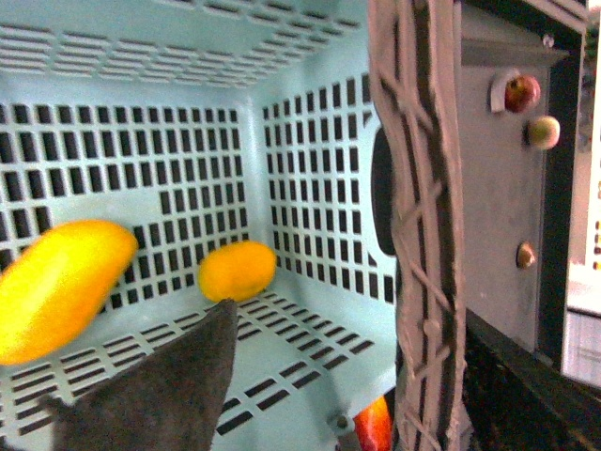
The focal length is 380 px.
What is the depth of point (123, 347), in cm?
29.9
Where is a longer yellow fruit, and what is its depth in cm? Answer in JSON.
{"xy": [59, 287], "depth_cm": 25.5}
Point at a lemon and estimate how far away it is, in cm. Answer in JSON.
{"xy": [237, 271], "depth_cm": 36.1}
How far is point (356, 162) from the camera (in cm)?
31.7
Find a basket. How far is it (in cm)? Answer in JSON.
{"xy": [310, 188], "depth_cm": 35.7}
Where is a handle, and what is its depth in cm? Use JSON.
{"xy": [423, 236], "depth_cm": 7.7}
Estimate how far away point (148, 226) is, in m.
0.327
